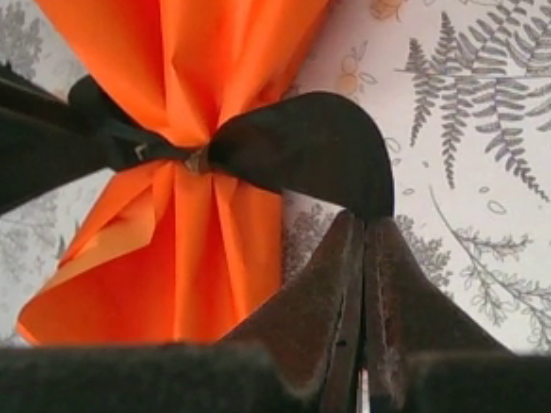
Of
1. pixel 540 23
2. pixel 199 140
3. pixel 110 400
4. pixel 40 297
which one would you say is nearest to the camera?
pixel 110 400

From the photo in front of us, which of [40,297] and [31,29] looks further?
[31,29]

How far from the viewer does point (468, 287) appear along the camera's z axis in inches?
11.96

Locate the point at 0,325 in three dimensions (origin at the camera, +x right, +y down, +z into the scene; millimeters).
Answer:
(-190, 82, 558)

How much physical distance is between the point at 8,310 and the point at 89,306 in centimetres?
24.7

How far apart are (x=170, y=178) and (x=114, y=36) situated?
2.84 inches

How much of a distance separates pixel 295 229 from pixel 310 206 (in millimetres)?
15

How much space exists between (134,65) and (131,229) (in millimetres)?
78

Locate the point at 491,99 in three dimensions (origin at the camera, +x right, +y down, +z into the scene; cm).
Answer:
(9.0, -4.5, 30.0)

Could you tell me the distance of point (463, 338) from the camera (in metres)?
0.08

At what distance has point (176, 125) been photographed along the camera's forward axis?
346mm

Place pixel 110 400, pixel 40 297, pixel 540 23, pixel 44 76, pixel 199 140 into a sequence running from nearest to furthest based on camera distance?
1. pixel 110 400
2. pixel 540 23
3. pixel 40 297
4. pixel 199 140
5. pixel 44 76

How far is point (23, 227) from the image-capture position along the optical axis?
54.7cm

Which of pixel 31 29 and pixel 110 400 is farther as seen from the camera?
pixel 31 29

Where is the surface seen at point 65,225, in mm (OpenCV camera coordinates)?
(-136, 11, 512)

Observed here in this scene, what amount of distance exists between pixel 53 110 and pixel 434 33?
0.614ft

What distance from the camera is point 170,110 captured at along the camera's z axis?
346 mm

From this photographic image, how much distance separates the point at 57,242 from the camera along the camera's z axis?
0.52 m

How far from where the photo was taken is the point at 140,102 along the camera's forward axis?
0.36m

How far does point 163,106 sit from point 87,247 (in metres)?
0.07

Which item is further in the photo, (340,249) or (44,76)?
(44,76)

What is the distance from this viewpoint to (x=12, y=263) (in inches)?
21.78

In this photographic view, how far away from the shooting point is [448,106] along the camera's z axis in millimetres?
313
